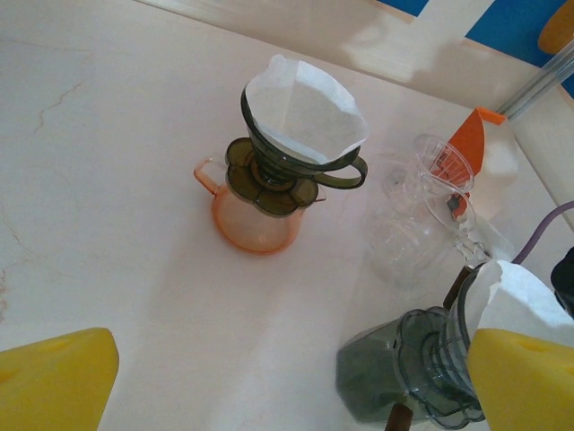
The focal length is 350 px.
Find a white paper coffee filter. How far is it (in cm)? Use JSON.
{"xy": [303, 111], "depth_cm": 29.9}
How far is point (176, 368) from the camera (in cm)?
30.2
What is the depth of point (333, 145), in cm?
28.0
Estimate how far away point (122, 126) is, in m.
0.416
